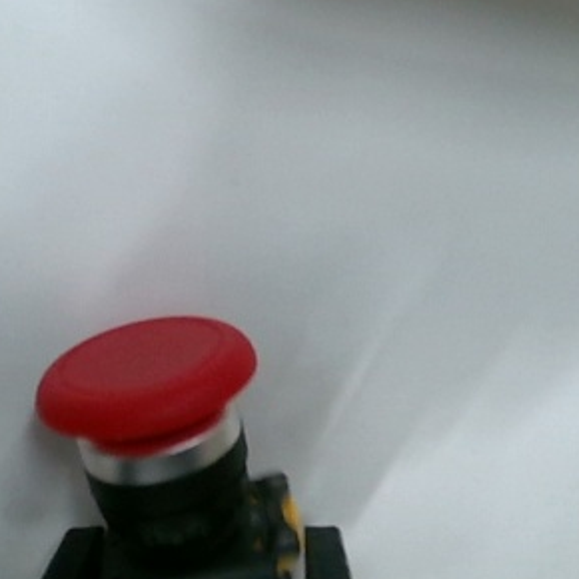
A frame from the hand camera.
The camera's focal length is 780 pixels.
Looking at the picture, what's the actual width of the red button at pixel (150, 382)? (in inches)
1.5 inches.

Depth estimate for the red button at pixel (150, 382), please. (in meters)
0.131 meters.

